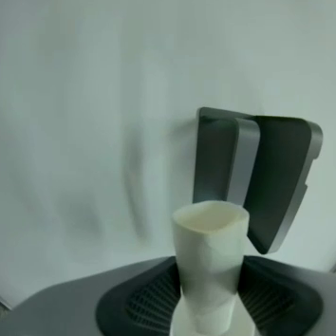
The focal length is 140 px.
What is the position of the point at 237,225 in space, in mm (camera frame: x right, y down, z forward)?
(33, 28, 59)

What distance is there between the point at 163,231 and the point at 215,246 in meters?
0.164

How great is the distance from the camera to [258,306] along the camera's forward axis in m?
0.047

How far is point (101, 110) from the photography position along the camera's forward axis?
0.167 metres

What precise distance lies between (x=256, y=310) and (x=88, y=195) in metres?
0.220

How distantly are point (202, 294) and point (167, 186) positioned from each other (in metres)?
0.134

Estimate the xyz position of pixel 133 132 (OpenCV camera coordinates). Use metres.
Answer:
(-0.041, -0.042, 0.172)

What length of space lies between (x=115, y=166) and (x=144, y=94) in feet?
0.301

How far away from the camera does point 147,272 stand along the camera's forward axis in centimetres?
6.4

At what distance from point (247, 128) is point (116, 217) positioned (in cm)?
20.0

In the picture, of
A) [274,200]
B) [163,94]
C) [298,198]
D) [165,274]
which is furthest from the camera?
[163,94]

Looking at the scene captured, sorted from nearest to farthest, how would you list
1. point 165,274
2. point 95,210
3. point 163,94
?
point 165,274 → point 163,94 → point 95,210

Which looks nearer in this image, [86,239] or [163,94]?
[163,94]

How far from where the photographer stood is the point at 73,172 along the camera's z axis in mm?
187

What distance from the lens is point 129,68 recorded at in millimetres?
154

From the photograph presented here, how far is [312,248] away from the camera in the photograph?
0.665 ft

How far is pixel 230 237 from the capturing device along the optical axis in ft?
0.191

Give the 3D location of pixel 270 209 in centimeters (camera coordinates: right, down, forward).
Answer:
(11.0, 4.4, 12.5)

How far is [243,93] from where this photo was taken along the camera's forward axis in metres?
0.152

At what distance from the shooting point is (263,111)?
15.5 cm

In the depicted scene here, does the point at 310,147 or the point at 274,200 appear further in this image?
the point at 274,200

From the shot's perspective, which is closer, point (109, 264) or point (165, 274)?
point (165, 274)

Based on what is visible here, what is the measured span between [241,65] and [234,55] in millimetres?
15
